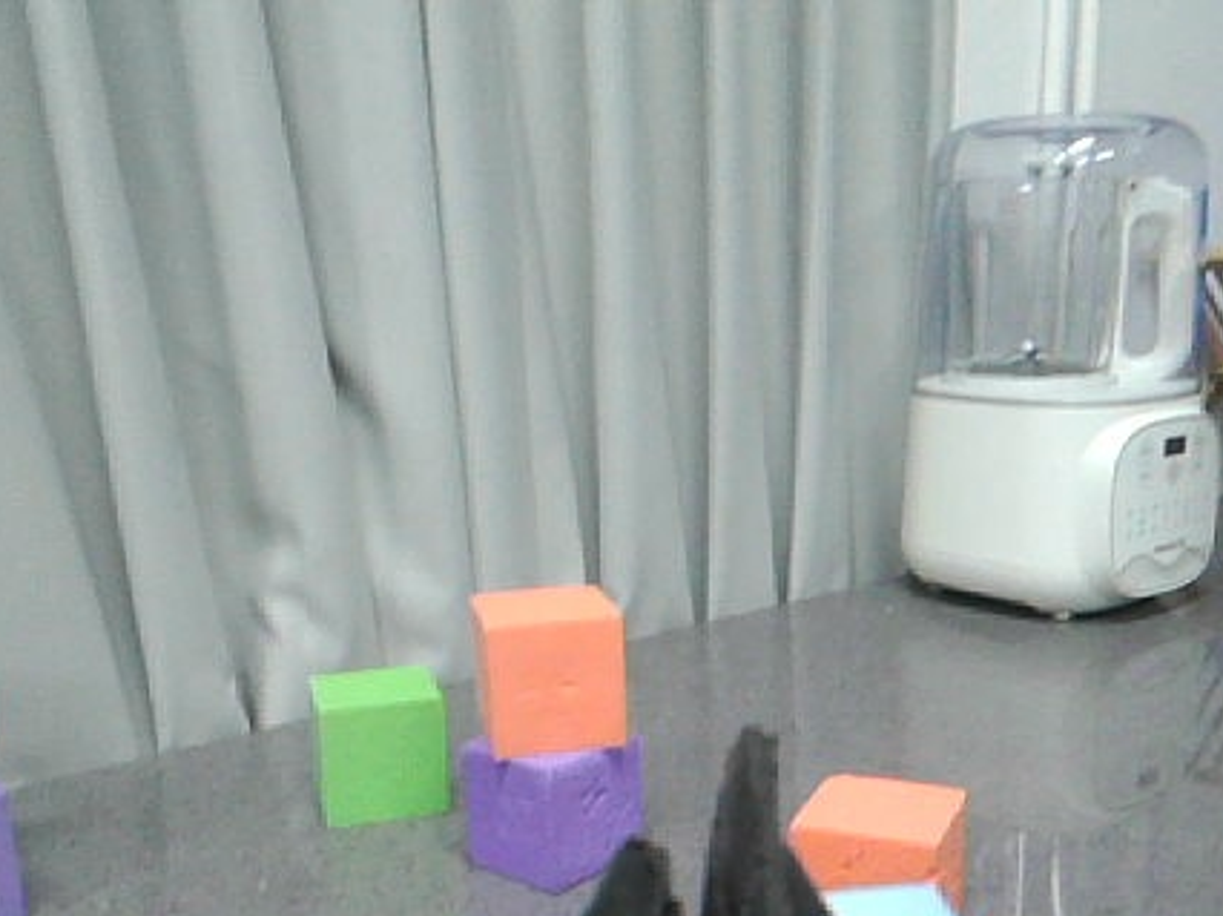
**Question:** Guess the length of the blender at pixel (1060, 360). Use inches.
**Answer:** 14.4 inches

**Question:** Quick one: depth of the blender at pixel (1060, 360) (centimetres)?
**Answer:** 107.1 centimetres

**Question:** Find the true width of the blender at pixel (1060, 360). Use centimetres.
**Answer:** 22.5 centimetres

